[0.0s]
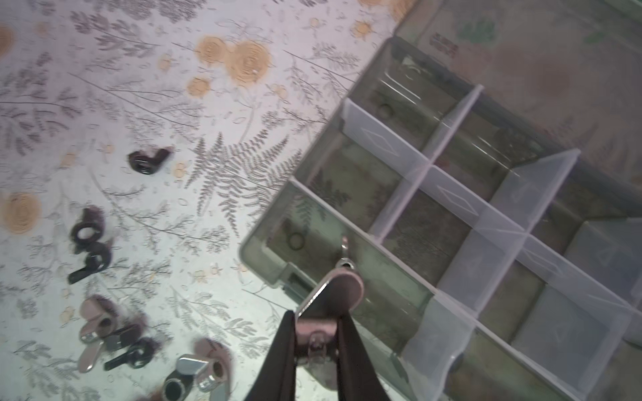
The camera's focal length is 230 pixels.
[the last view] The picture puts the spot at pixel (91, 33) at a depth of 24 cm.
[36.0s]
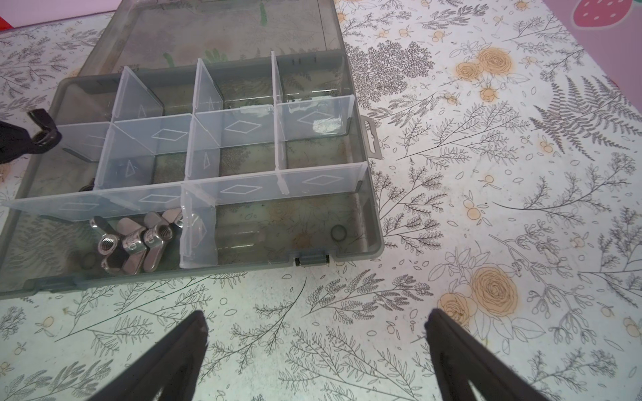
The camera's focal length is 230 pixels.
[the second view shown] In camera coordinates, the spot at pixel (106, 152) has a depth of 19 cm.
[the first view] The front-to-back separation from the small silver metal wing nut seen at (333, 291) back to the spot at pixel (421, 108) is 13 cm.
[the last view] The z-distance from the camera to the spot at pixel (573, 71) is 28 cm.
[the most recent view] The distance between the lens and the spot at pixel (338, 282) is 20 cm.
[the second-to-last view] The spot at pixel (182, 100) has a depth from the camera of 23 cm.
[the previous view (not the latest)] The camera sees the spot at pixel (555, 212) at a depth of 20 cm.
